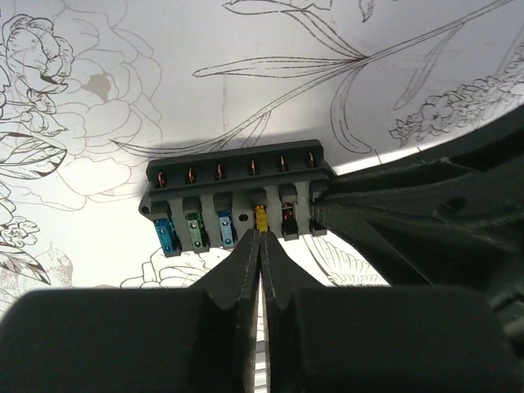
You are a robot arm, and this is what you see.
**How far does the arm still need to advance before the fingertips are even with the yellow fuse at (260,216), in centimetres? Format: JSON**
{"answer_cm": 1.3}

